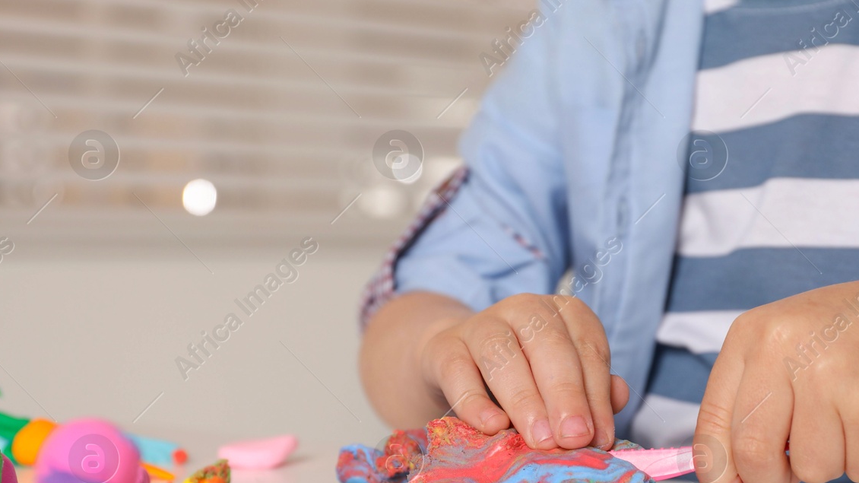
Prompt: Quick one: depth of the red and blue marbled play dough @ (499,481)?
Response: ~0.521 m.

Prompt: From this vantage point, how far off is the pink play dough ball @ (94,458)?
Response: ~0.540 m.

Prompt: For the log: distance between the pink play dough ball @ (94,458) and the red and blue marbled play dough @ (499,481)?
Response: ~0.139 m.

Prompt: Could you estimate how far the spot at (378,476) is from the camera?
Response: ~0.585 m.

Prompt: Need depth of the spot at (449,462) from the camera.
Response: ~0.545 m.

